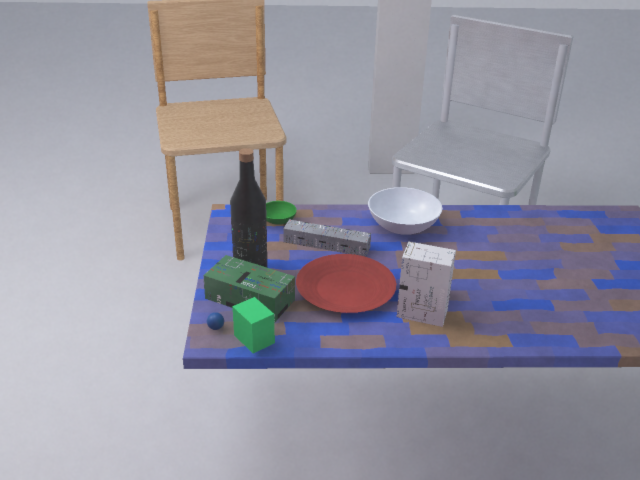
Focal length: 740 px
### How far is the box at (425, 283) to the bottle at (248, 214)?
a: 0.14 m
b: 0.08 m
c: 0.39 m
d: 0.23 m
c: 0.39 m

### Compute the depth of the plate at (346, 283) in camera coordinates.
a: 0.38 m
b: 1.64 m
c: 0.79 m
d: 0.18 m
b: 1.64 m

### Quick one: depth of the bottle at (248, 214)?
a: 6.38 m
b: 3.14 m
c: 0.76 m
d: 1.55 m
d: 1.55 m

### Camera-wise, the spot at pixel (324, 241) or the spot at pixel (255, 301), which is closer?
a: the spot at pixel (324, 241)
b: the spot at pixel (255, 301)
b: the spot at pixel (255, 301)

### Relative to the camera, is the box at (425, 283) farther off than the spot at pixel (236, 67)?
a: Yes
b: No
b: No

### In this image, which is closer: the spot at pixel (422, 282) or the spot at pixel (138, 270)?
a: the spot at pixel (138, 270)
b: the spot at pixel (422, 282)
b: the spot at pixel (422, 282)

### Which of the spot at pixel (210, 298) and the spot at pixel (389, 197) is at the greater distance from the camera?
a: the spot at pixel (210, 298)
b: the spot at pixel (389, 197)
b: the spot at pixel (389, 197)

